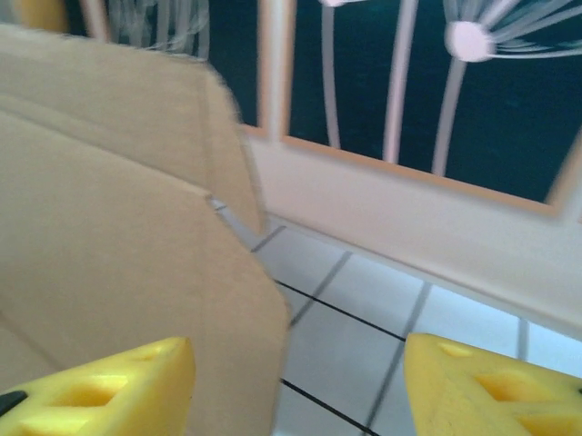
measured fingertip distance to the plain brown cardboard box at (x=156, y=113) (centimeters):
10
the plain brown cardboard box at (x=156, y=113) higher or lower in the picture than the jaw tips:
higher
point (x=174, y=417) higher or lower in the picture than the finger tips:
lower
